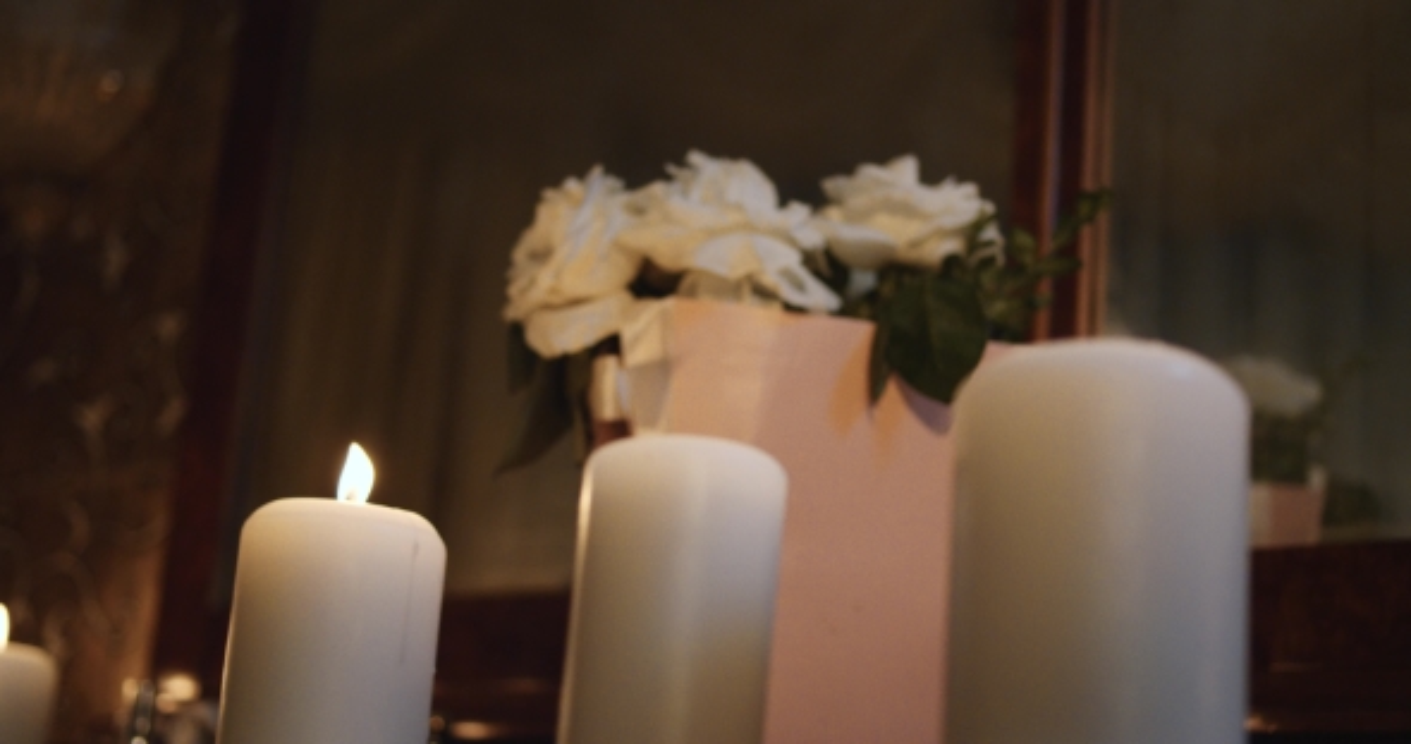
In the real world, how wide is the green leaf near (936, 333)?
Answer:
roughly 43 mm
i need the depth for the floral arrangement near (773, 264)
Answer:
roughly 996 mm
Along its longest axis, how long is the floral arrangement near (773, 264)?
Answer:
roughly 251 mm
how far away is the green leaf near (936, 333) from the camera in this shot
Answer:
roughly 973 mm
